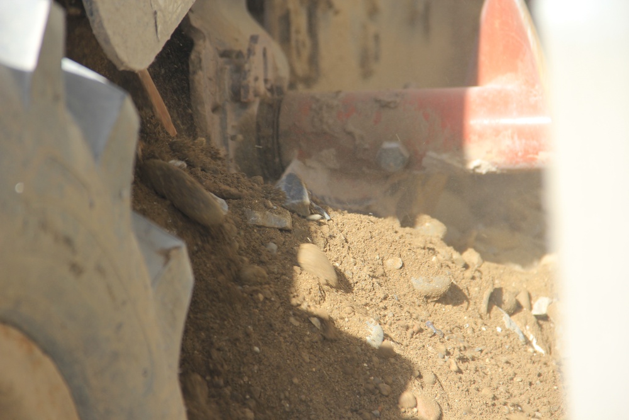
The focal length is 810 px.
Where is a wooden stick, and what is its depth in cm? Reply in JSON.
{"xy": [156, 102], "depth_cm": 145.1}
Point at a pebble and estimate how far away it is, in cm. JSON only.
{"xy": [183, 192], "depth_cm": 128.5}
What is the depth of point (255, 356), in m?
1.21
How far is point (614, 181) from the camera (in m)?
1.74
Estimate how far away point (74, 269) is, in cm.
84.3
